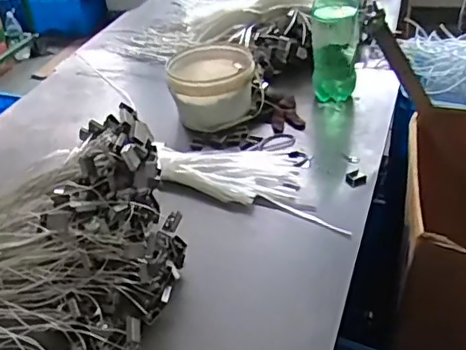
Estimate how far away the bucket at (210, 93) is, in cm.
132.3
